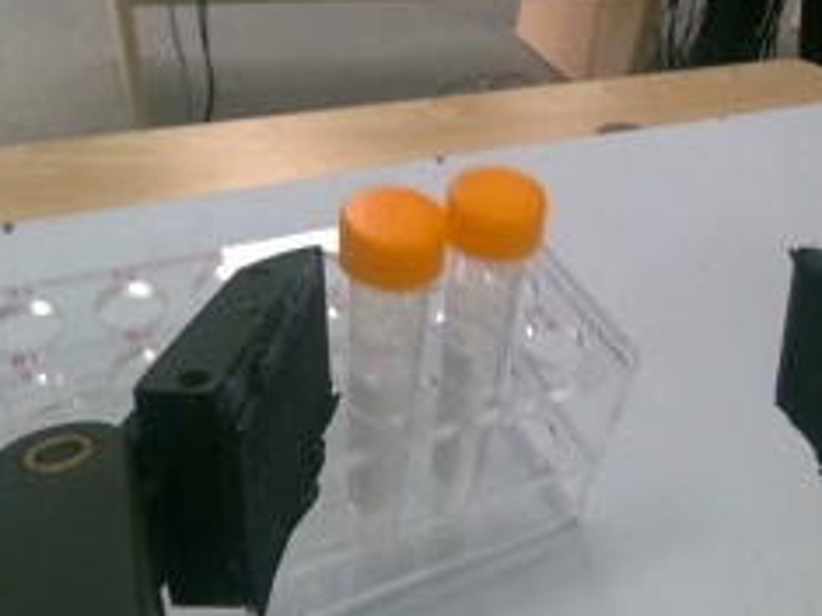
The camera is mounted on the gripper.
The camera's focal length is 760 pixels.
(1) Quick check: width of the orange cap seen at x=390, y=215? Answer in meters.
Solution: 0.019
